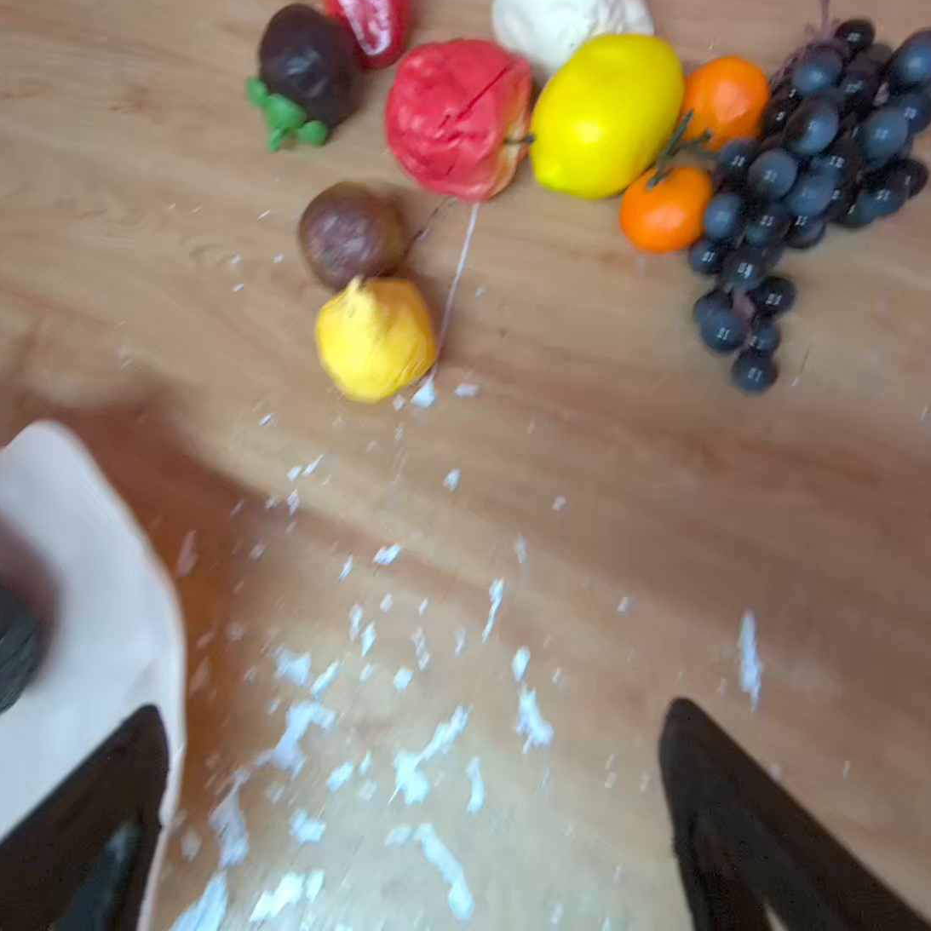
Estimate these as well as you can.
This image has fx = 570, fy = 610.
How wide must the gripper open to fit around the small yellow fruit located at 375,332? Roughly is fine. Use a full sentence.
The small yellow fruit located at 375,332 has a width of 2 inches.
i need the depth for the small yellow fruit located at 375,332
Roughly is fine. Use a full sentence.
The small yellow fruit located at 375,332 lies at roughly 10 inches from the camera.
